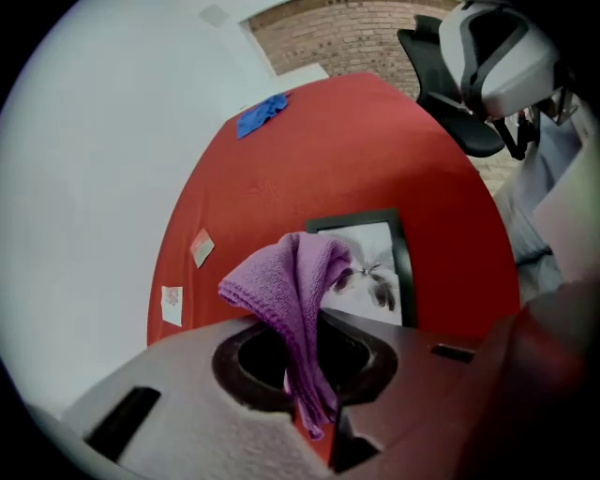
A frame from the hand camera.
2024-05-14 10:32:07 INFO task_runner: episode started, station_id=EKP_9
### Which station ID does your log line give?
EKP_9

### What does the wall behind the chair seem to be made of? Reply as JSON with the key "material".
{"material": "brick"}

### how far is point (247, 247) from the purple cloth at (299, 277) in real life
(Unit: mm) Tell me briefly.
roughly 151 millimetres

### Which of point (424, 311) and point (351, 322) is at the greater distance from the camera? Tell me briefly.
Point (424, 311), by depth.

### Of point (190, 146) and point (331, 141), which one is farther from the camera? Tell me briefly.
I'd go with point (190, 146).

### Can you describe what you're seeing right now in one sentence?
A gripper holds a folded cloth over a red-covered table with a framed picture, another cloth and two small cards or packets on it, with a brick wall and a black chair in the background.

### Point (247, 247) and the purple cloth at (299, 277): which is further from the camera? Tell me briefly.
point (247, 247)

